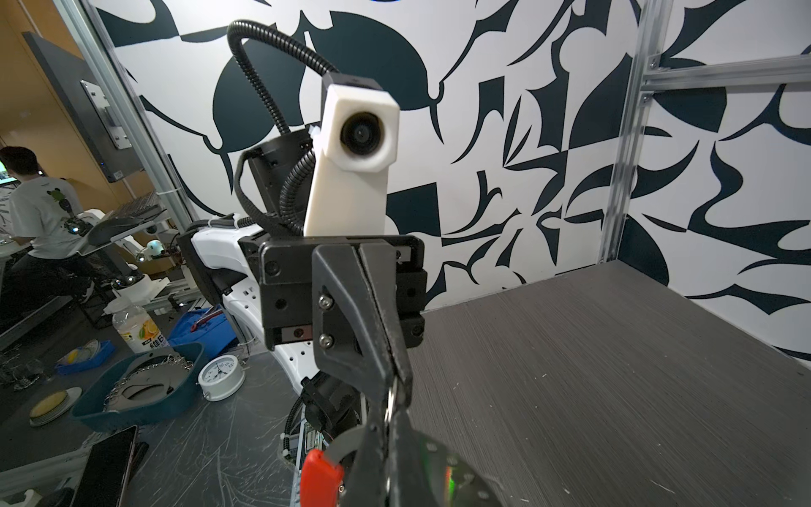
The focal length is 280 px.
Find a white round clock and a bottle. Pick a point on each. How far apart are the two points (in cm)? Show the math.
White round clock: at (221, 377), depth ≈ 61.6 cm
Bottle: at (133, 323), depth ≈ 68.1 cm
Difference in the image plane ≈ 26.6 cm
Depth difference = 68.1 - 61.6 = 6.5 cm
Straight-line distance = √(difference in the image plane² + depth difference²) = √(26.6² + 6.5²) = 27.4 cm
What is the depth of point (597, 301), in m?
0.651
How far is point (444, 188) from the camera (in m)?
0.680
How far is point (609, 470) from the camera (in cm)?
39.2
